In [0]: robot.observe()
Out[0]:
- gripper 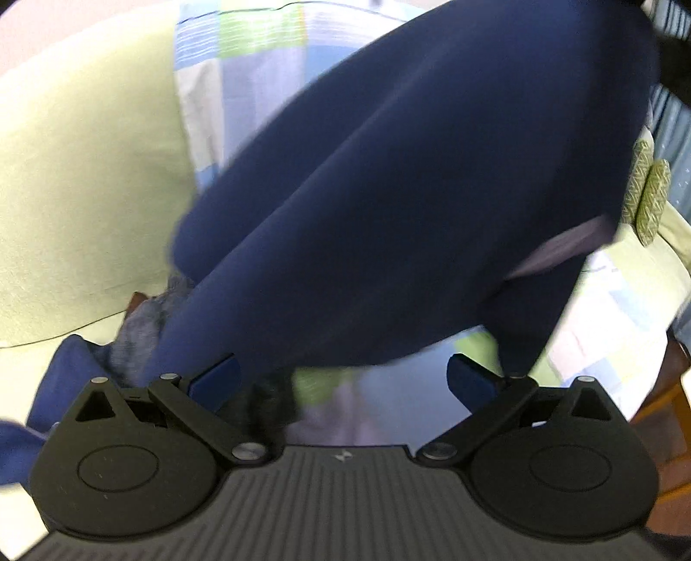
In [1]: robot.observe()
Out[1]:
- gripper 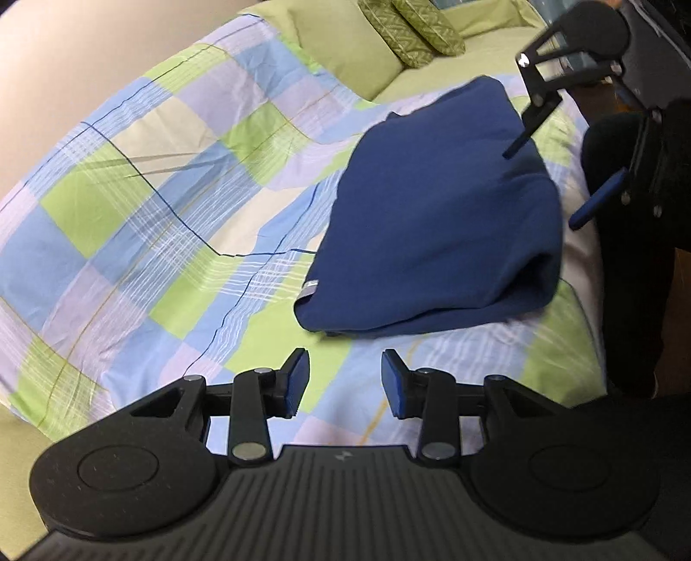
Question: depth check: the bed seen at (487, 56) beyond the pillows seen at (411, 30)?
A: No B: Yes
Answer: A

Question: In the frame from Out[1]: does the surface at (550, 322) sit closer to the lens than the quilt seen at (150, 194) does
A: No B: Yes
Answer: B

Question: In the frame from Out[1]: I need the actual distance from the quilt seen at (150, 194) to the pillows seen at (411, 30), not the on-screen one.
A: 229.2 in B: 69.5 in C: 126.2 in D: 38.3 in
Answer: D

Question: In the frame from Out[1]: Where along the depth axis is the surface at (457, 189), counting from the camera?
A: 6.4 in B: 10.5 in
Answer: B

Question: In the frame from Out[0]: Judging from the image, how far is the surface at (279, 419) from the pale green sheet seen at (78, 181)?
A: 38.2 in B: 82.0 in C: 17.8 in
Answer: C

